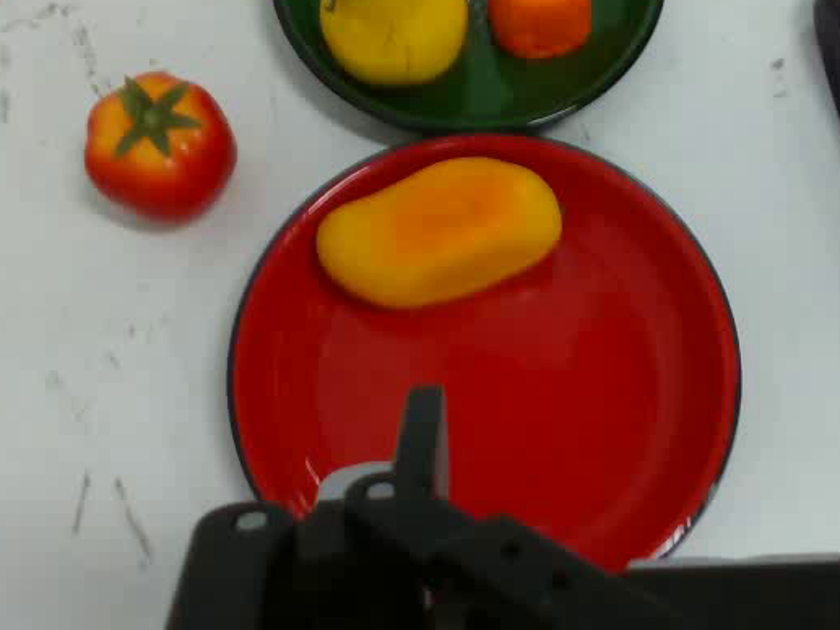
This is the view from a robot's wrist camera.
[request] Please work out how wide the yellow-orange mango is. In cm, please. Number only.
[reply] 6.7
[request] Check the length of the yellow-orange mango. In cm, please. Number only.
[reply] 11.5
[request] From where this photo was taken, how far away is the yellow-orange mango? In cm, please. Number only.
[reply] 47.2
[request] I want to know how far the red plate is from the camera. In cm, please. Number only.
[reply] 50.4
